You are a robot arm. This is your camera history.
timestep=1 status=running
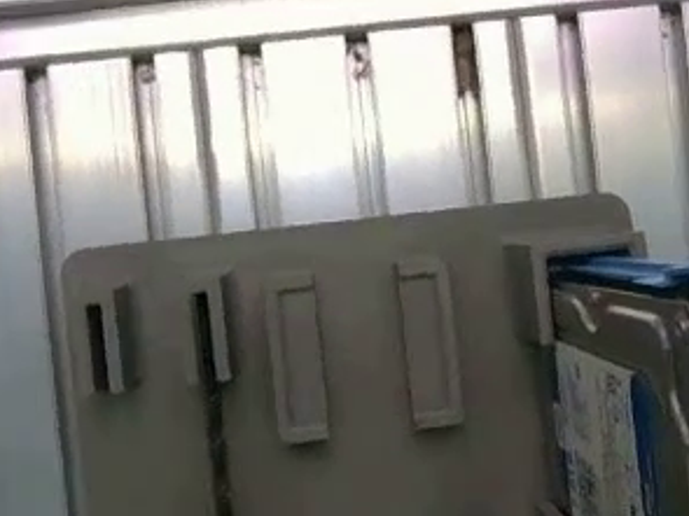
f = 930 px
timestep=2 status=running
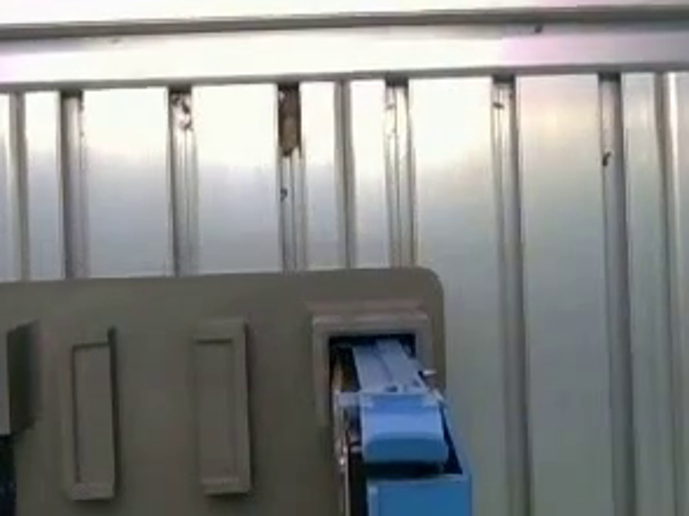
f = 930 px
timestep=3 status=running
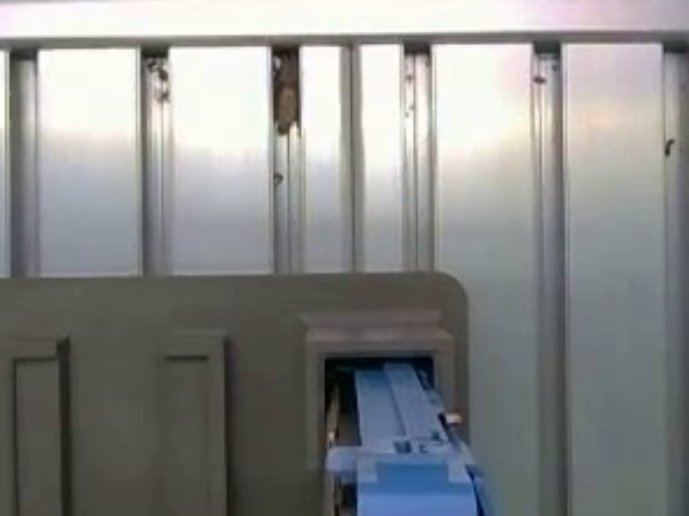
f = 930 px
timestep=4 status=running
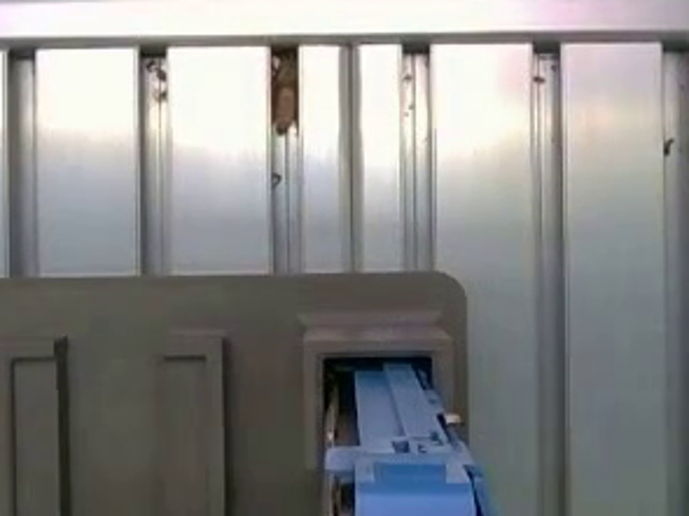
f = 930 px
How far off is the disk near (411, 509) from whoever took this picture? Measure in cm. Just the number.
12.5

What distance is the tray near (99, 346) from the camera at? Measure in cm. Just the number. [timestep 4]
26.9

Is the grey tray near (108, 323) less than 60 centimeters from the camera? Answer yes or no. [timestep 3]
yes

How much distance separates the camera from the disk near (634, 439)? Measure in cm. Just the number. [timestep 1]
23.3

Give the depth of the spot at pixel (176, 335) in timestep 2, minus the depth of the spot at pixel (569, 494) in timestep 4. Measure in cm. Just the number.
4.7

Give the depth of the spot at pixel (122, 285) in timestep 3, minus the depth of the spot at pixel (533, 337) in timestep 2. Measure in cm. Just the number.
-7.1

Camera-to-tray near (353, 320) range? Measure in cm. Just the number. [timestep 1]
33.0

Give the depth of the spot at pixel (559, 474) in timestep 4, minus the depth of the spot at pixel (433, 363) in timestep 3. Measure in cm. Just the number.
3.8

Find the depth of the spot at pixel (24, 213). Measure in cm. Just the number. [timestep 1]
33.7

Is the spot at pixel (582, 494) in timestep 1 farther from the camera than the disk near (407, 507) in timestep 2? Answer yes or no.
yes

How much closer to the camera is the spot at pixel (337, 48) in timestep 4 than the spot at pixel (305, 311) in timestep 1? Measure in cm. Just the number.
4.8

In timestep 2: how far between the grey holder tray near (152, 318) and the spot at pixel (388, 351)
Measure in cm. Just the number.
9.8

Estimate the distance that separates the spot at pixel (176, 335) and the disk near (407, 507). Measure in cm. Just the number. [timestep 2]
16.4

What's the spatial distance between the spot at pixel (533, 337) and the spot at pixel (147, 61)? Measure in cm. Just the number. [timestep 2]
17.3

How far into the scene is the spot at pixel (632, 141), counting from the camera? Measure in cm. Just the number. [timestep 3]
27.9

